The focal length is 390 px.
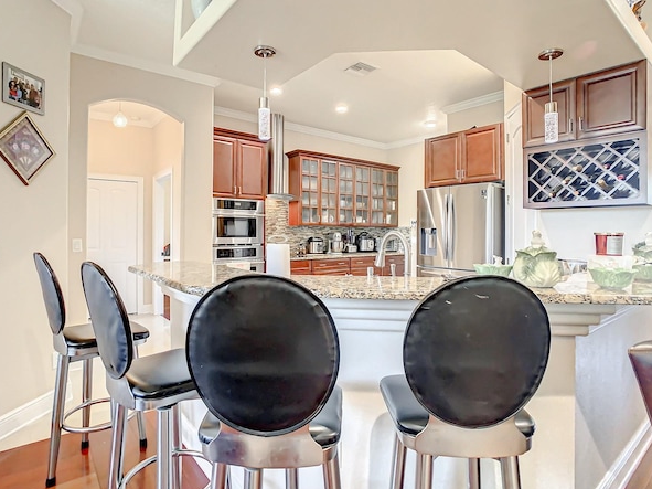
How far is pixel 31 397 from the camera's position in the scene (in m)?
2.48

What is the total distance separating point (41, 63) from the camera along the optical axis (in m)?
2.55

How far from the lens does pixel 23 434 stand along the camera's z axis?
2.28 meters

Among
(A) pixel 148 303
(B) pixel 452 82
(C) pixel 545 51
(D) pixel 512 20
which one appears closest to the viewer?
(D) pixel 512 20

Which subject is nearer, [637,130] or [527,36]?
[527,36]

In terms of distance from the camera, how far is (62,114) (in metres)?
2.73

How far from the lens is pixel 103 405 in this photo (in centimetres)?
266

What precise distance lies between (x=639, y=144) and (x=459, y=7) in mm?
1612

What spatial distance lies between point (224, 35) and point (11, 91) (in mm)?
1572

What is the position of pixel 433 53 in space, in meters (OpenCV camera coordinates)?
(0.97, -1.73, 3.54)

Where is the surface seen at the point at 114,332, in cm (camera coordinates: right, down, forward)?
(-68, 29, 124)

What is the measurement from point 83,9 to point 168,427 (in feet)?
10.2

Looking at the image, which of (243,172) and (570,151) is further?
(243,172)

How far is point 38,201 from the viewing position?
8.28ft

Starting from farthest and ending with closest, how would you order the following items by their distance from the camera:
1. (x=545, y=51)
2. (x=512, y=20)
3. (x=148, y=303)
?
(x=148, y=303), (x=545, y=51), (x=512, y=20)

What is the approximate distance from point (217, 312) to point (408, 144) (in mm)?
6323

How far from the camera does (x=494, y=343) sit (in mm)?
905

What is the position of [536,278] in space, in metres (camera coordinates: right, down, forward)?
(0.70, 0.11, 1.30)

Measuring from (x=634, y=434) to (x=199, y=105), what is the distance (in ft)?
14.2

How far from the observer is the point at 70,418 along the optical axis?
252 centimetres

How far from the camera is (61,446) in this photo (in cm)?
216

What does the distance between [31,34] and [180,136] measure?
5.67ft

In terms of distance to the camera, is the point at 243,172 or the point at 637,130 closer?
the point at 637,130
